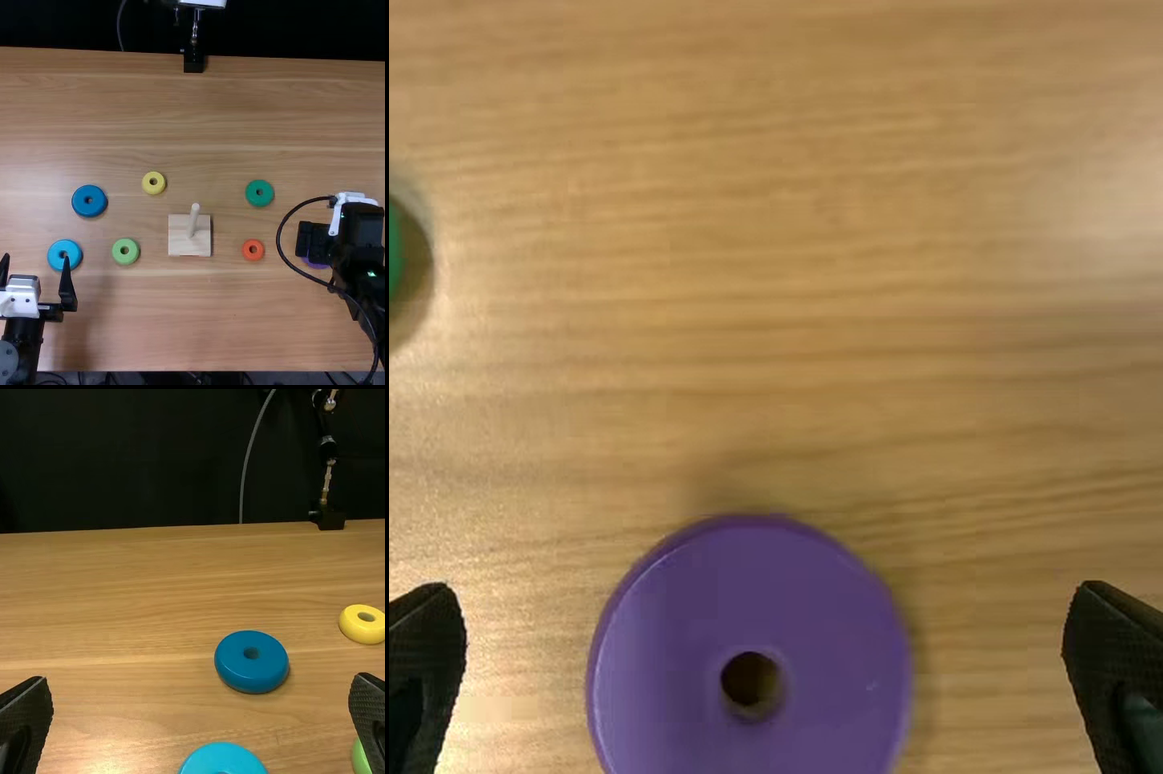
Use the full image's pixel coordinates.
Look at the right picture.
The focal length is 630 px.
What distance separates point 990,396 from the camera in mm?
182

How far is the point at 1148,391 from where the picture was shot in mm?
186

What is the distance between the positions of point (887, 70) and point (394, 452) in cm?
18.7

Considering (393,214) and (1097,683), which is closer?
(1097,683)

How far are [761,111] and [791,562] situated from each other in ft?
0.444

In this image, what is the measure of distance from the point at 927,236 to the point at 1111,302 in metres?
0.059

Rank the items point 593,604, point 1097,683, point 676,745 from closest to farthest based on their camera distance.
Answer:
point 1097,683, point 676,745, point 593,604

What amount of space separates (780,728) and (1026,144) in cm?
18.3

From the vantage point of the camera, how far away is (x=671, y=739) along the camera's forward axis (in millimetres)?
138

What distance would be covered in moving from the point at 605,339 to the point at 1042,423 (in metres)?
0.127

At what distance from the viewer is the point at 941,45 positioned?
0.204 m

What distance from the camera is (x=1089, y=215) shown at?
19.6 centimetres

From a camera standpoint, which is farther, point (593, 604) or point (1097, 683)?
point (593, 604)

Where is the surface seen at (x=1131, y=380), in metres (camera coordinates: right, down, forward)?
(0.105, -0.002, 0.187)

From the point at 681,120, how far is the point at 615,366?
8.0cm

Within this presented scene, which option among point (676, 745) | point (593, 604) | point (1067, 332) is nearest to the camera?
point (676, 745)

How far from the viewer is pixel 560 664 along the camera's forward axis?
0.159m

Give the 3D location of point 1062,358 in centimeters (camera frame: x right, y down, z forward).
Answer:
(8.4, -0.8, 18.6)

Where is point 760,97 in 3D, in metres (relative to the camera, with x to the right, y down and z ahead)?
(-0.005, -0.091, 0.195)

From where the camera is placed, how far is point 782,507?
171mm

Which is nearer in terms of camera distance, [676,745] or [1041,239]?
[676,745]

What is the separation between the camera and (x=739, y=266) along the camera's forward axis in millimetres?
184

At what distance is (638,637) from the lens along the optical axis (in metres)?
0.142
